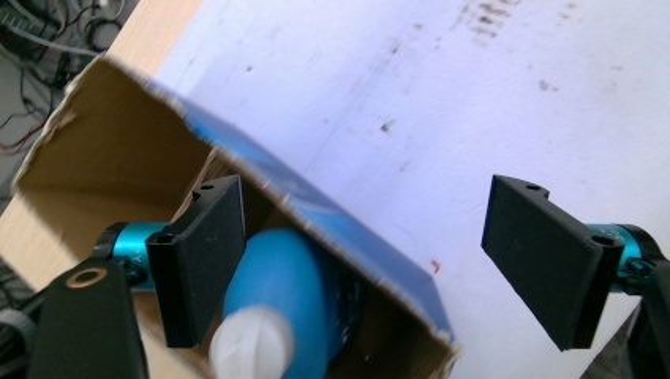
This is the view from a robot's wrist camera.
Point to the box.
[316, 221]
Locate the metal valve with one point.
I can't see the metal valve here.
